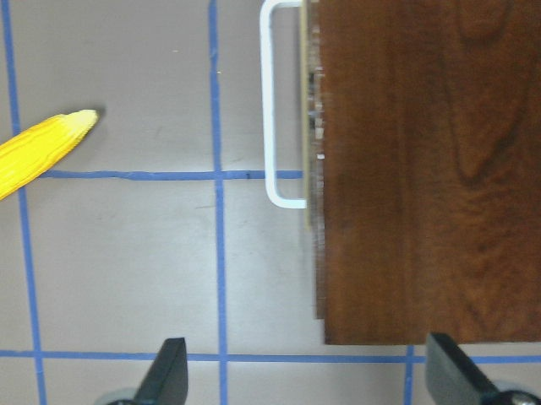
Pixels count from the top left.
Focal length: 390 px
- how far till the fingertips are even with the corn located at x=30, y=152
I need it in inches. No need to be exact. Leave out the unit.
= 11
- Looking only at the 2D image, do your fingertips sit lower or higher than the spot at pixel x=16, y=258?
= lower
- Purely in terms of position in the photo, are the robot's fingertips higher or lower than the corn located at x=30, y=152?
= lower
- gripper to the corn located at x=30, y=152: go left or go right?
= left
